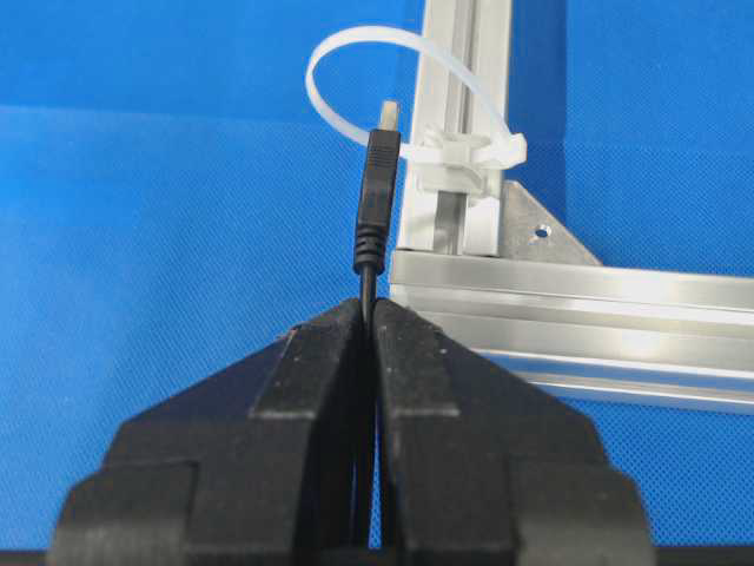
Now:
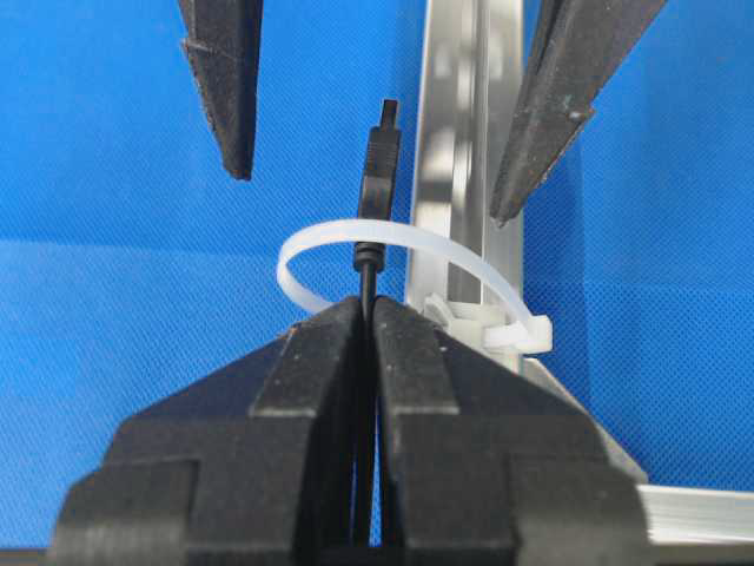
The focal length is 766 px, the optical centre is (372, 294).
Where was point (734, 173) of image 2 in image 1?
[699, 58]
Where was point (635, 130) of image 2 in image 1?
[615, 24]
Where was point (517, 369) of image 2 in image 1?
[497, 185]
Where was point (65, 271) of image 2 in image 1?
[126, 136]
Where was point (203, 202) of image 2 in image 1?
[242, 82]
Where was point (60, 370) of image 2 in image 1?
[122, 210]
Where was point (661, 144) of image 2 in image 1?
[637, 35]
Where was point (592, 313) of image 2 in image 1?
[569, 166]
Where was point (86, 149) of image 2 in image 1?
[144, 42]
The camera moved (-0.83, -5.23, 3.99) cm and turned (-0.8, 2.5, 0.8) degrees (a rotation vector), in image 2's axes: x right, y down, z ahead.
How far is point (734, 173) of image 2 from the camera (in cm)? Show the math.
Same point in image 1: (699, 58)
Lens distortion: small
With the camera's turn undone = (699, 58) rotated by (0.8, -2.5, -0.8) degrees = (658, 46)
Shift in y = 46 - 173 = -127 px
Pixels from centre = 46 - 294 = -248 px
Depth = (focal length * move down - pixels from centre * move ahead) / shift = (766 * (-5.23) - (-248) * 3.99) / (-127) = (-4006.18 - (-989.52)) / (-127) = -3016.66 / (-127) = 23.8 cm
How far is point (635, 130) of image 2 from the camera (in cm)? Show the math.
Same point in image 1: (615, 24)
Lens distortion: small
With the camera's turn undone = (615, 24) rotated by (0.8, -2.5, -0.8) degrees = (576, 12)
Shift in y = 12 - 130 = -118 px
Pixels from centre = 12 - 294 = -282 px
Depth = (focal length * move down - pixels from centre * move ahead) / shift = (766 * (-5.23) - (-282) * 3.99) / (-118) = (-4006.18 - (-1125.18)) / (-118) = -2881 / (-118) = 24.4 cm
